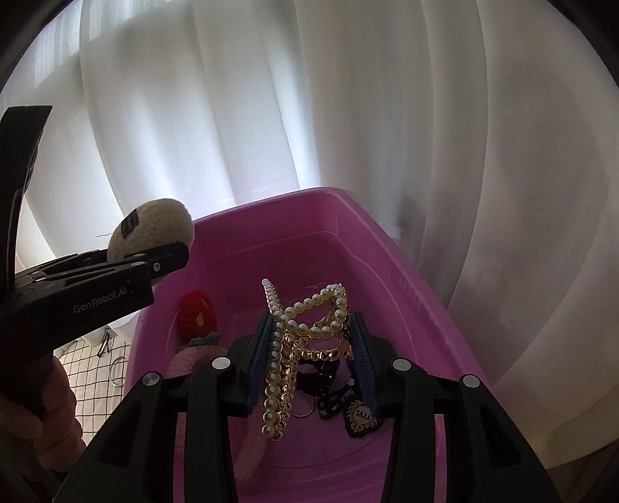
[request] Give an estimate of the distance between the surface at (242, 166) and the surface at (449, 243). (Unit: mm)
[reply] 317 mm
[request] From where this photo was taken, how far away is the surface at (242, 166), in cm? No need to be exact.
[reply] 34 cm
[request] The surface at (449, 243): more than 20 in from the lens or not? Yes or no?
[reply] no
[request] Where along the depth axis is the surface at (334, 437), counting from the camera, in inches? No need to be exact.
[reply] 10 in
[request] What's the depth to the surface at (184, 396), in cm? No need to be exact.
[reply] 6 cm
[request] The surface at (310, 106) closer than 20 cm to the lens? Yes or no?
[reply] no
